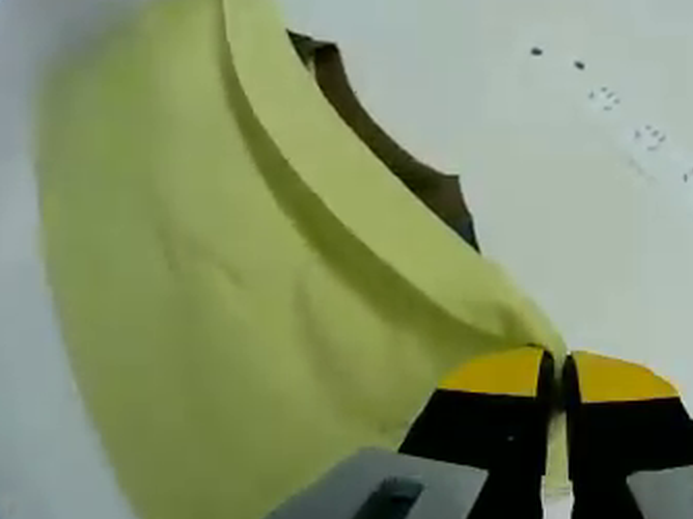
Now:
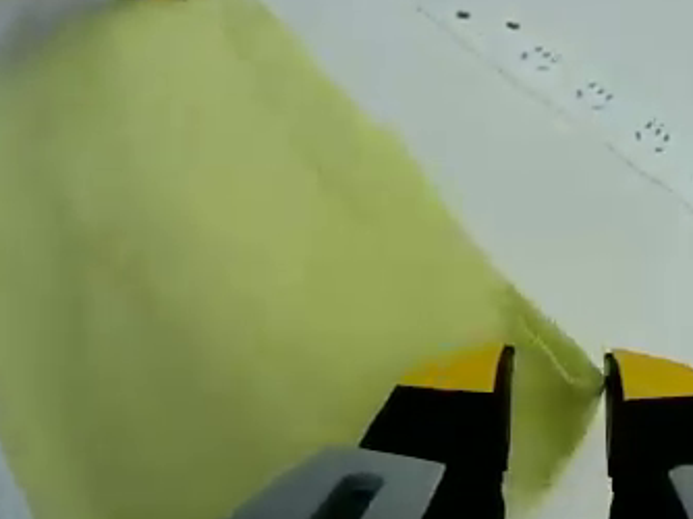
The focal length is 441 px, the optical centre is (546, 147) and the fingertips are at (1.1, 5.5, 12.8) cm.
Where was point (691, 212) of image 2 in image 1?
out of view
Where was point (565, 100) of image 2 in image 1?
[623, 140]
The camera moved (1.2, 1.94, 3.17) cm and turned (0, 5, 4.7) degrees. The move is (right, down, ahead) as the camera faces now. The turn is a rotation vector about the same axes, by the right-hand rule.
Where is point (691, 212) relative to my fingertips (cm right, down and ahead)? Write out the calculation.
Match in image 1: out of view, so can't triangulate
Depth ≈ 21.7 cm
Right of the camera ≈ 7.5 cm
Down from the camera ≈ 3.3 cm
Offset = (right, down, depth) - fingertips = (7.5, 3.3, 21.7) - (1.1, 5.5, 12.8) = (6.4, -2.2, 8.9) cm
Would closing now pinch that exact spot? no
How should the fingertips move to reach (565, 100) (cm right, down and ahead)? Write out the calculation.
Match in image 1: (623, 140)
Lens distortion: small
Corrected for the turn = (623, 140) rotated by (0, -5, -4.7) degrees = (583, 135)
Parallax in y = 135 - 100 = 35 px
Pixels from centre = 135 - 147 = -12 px
Depth = (focal length × move down - pixels from centre × move ahead) / parallax = (441 × 1.94 - (-12) × 3.17) / 35 = (855.54 - (-38.04)) / 35 = 893.58 / 35 = 25.5 cm
Right of the camera = (x - centre x) × depth / focal length = (565 - 546) × 25.5 / 441 = 1.1 cm
Down from the camera = (y - centre y) × depth / focal length = (100 - 147) × 25.5 / 441 = -2.7 cm
Offset = (right, down, depth) - fingertips = (1.1, -2.7, 25.5) - (1.1, 5.5, 12.8) = (0.0, -8.2, 12.7) cm
Would closing now pinch that exact spot? no
